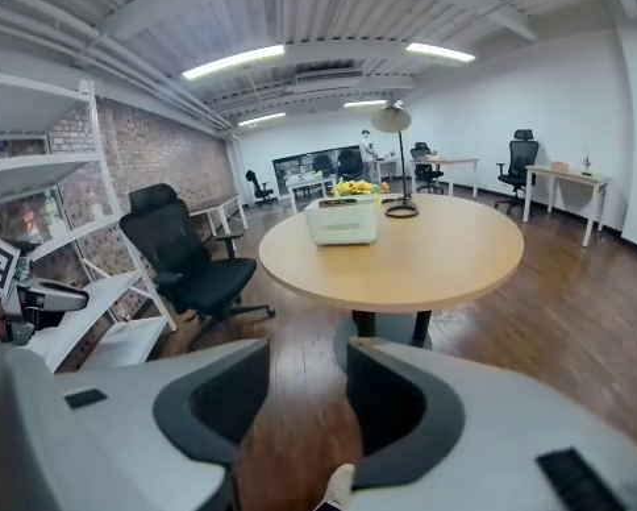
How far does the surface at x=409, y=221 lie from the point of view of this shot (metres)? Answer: The depth is 0.693 metres.
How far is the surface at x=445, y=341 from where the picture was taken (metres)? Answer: Roughly 1.003 metres from the viewpoint.
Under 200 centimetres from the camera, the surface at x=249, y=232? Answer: No
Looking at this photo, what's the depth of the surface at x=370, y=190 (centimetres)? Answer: 63.4 centimetres from the camera.
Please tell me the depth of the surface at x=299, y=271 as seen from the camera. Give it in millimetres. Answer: 508 millimetres from the camera.
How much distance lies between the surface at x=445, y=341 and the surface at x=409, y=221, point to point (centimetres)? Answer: The distance is about 79.8 centimetres.
